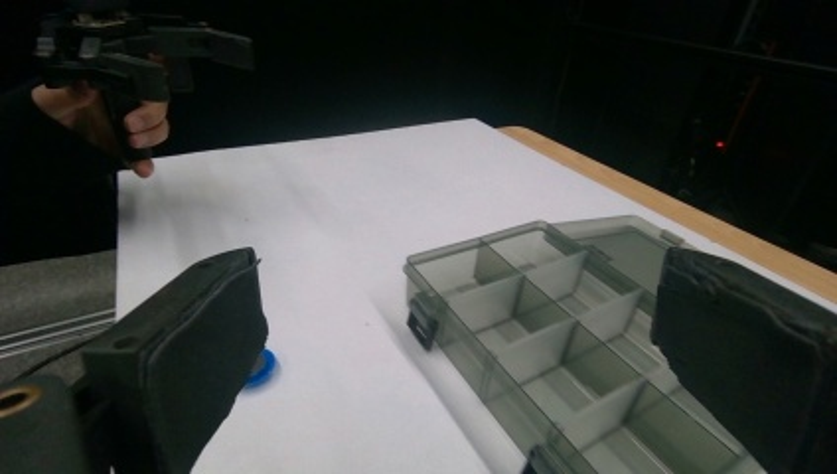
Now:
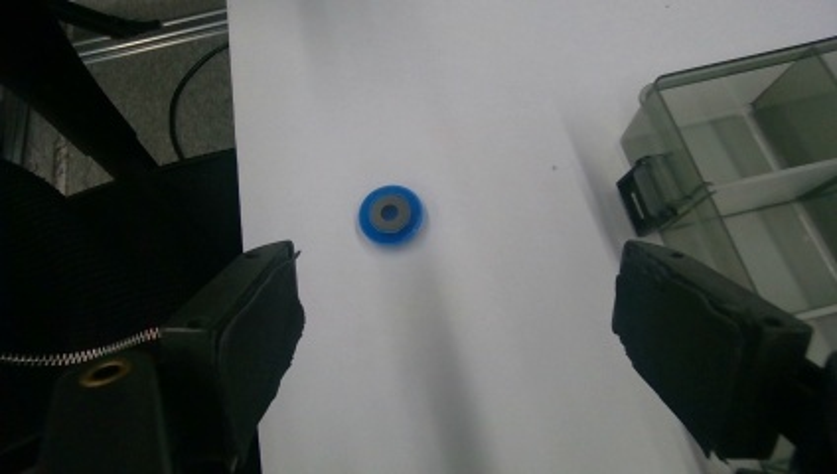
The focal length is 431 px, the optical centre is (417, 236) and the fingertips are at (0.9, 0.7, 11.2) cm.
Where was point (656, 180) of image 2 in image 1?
[421, 307]
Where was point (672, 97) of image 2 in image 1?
[422, 270]
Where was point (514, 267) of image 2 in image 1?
[348, 386]
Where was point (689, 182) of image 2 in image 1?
[436, 302]
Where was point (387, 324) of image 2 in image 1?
[249, 446]
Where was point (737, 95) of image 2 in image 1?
[462, 270]
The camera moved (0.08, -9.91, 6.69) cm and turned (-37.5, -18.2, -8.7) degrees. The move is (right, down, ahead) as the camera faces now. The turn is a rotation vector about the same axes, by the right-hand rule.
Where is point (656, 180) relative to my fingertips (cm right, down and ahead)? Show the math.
In image 1: (421, 307)
Lens distortion: small
Without the rotation = (421, 307) rotated by (37.5, 18.2, 8.7) degrees = (589, 11)
Parallax in y = 11 - 180 = -169 px
Pixels from centre = 11 - 236 = -225 px
Depth = (focal length * move down - pixels from centre * move ahead) / parallax = (431 * (-9.91) - (-225) * 6.69) / (-169) = (-4271.21 - (-1505.25)) / (-169) = -2765.96 / (-169) = 16.4 cm
Right of the camera = (x - centre x) * depth / focal length = (656 - 417) * 16.4 / 431 = 9.1 cm
Down from the camera = (y - centre y) * depth / focal length = (180 - 236) * 16.4 / 431 = -2.1 cm
Offset = (right, down, depth) - fingertips = (9.1, -2.1, 16.4) - (0.9, 0.7, 11.2) = (8.2, -2.8, 5.2) cm
Would closing now pinch that exact spot? no
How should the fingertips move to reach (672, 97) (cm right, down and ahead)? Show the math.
In image 1: (422, 270)
Lens distortion: small
Without the rotation = (422, 270) rotated by (37.5, 18.2, 8.7) degrees = (604, -40)
Parallax in y = -40 - 97 = -137 px
Pixels from centre = -40 - 236 = -276 px
Depth = (focal length * move down - pixels from centre * move ahead) / parallax = (431 * (-9.91) - (-276) * 6.69) / (-137) = (-4271.21 - (-1846.44)) / (-137) = -2424.77 / (-137) = 17.7 cm
Right of the camera ≈ 10.6 cm
Down from the camera ≈ -5.8 cm
Offset = (right, down, depth) - fingertips = (10.6, -5.8, 17.7) - (0.9, 0.7, 11.2) = (9.7, -6.5, 6.5) cm
Would closing now pinch that exact spot? no
